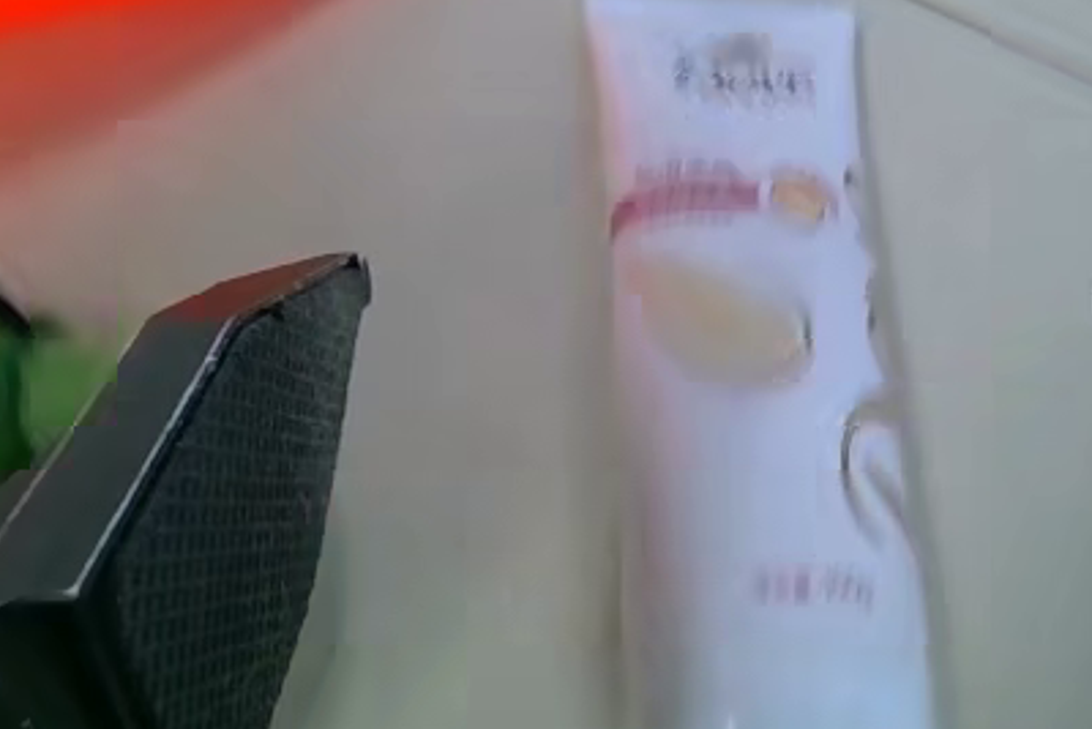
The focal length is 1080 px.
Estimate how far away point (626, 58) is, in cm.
23.8
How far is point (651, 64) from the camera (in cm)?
23.7
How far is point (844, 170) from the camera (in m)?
0.22
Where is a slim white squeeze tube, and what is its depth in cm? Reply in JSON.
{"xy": [771, 550], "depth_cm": 16.4}
